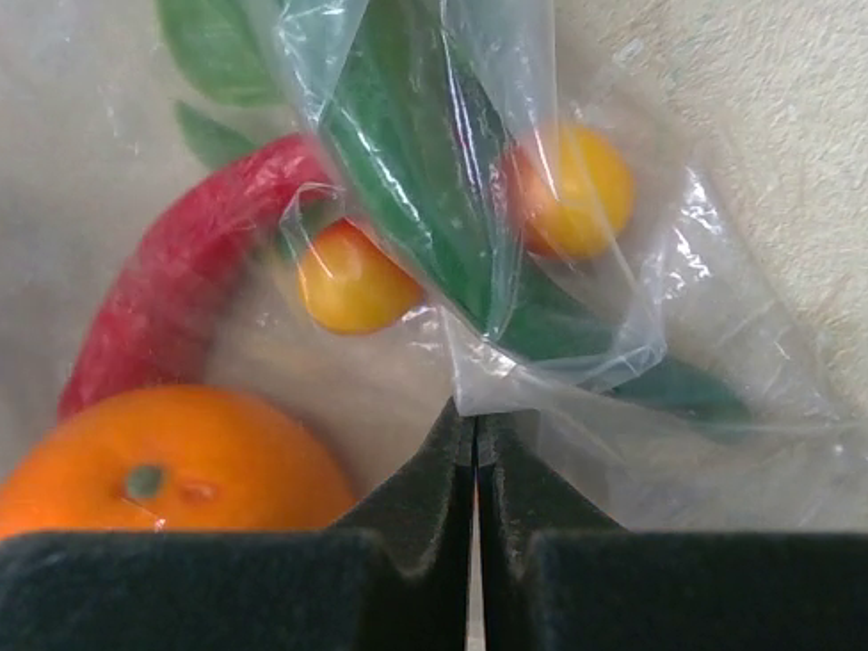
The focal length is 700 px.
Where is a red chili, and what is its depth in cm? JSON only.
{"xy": [159, 313], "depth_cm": 17.3}
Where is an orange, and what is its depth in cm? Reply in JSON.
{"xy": [159, 459], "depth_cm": 13.2}
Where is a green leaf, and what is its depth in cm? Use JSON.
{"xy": [207, 29], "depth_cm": 16.2}
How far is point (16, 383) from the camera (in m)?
0.224
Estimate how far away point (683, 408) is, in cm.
13.7
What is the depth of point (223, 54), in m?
0.162
